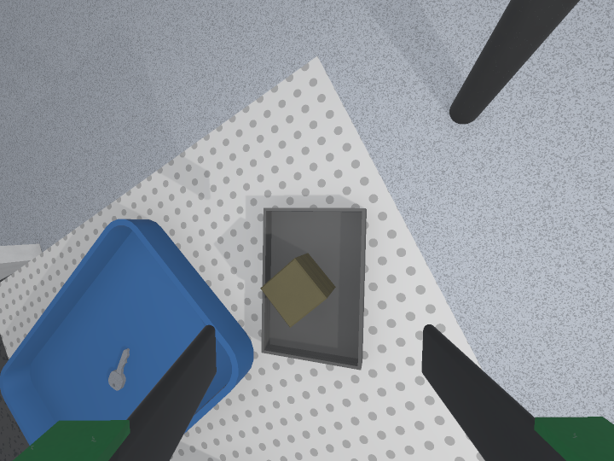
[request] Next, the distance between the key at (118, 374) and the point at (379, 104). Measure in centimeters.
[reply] About 98.9 cm, straight-line.
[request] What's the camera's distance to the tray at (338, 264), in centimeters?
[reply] The tray at (338, 264) sits about 22.5 cm away.
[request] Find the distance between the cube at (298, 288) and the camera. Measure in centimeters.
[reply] The cube at (298, 288) sits about 19.6 cm away.
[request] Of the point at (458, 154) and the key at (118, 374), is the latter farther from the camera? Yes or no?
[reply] No.
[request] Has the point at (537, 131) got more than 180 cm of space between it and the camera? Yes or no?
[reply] No.
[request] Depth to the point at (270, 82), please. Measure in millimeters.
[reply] The point at (270, 82) sits about 1035 mm away.
